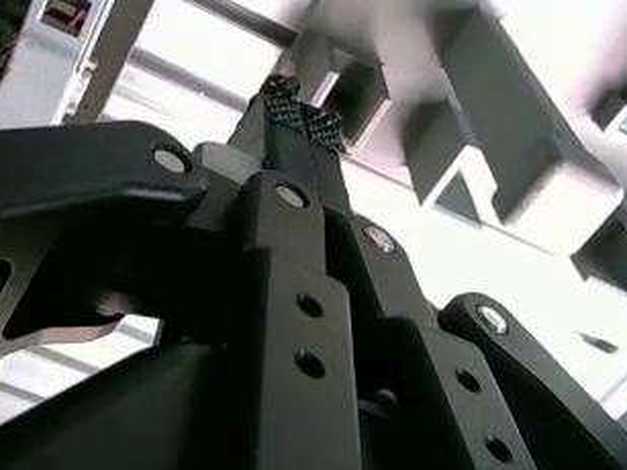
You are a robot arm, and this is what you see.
1. In terms of distance from the camera, does the point at (35, 92) exceed the point at (397, 195)?
A. No B. Yes
A. No
2. Along the viewing direction, how far away is the point at (581, 319)?
A. 0.479 m B. 0.799 m C. 0.287 m
A. 0.479 m
3. Is the camera more than 0.2 m away from the point at (570, 401)?
A. No B. Yes
A. No
4. Determine whether the point at (517, 299) or the point at (256, 440) is closer to the camera.
A. the point at (256, 440) B. the point at (517, 299)
A. the point at (256, 440)
5. Does the point at (595, 356) fall at a range of less than 0.2 m from the camera?
A. Yes B. No
B. No
6. Distance between the point at (35, 92) and the point at (581, 319) please
A. 0.366 m B. 0.714 m
A. 0.366 m
